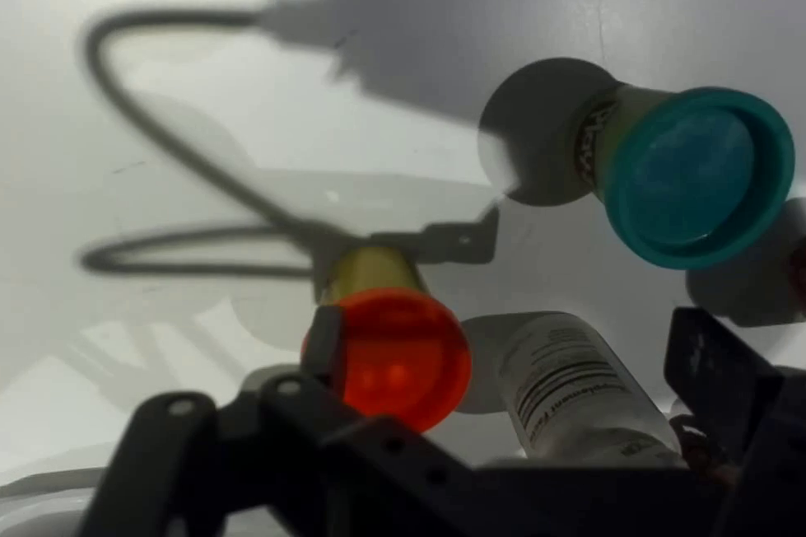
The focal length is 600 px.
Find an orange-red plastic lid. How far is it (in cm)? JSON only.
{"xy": [402, 332], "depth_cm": 17.4}
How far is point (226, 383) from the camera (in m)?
0.238
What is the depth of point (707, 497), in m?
0.089
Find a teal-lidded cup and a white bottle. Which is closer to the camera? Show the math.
Teal-lidded cup: pixel (679, 155), depth ≈ 16.4 cm
White bottle: pixel (588, 418), depth ≈ 18.6 cm
Depths: 16.4 < 18.6
Answer: teal-lidded cup
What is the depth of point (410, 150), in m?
0.208
